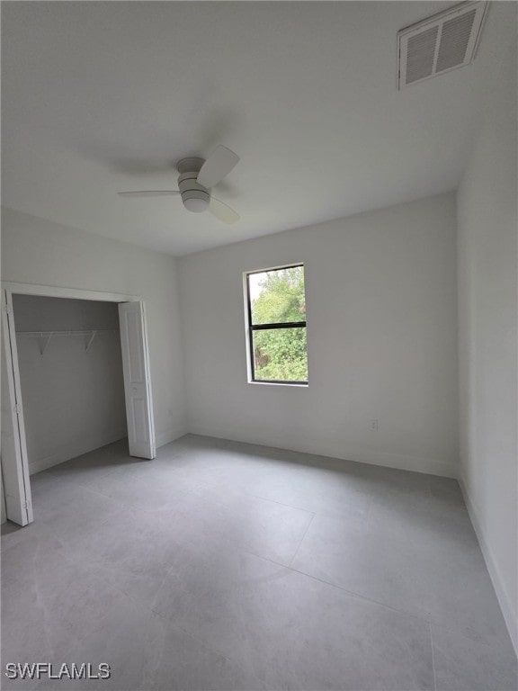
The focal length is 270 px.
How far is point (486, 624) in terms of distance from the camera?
1.35 metres

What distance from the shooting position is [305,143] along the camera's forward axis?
68.7 inches

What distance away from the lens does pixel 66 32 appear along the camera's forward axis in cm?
104

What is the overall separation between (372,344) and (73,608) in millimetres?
3077

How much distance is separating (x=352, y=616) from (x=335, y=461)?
1.74m

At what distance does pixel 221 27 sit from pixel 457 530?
3.17 m

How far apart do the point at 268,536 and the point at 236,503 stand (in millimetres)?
500

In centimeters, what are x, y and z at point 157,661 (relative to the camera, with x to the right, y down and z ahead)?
(-47, 148, 127)

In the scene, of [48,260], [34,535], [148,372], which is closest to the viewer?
[34,535]

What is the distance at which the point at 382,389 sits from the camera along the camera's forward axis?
291 centimetres

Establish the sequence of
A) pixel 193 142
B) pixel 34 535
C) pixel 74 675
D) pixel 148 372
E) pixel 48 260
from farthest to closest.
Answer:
pixel 148 372, pixel 48 260, pixel 34 535, pixel 193 142, pixel 74 675

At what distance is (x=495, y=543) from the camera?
1.55 meters

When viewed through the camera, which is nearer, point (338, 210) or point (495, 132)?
point (495, 132)

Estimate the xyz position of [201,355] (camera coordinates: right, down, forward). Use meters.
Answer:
(-0.86, 0.16, 4.09)

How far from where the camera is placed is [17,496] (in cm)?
227

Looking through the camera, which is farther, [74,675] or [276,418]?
[276,418]

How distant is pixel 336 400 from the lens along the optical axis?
10.3 ft

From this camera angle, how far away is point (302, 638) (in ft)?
4.39

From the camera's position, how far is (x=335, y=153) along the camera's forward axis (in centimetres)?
186

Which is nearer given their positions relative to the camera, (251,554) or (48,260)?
(251,554)

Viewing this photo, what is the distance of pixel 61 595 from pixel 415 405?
124 inches

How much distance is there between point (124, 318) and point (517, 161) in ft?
12.0

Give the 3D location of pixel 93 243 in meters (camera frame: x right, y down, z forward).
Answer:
(-1.87, -1.16, 3.07)
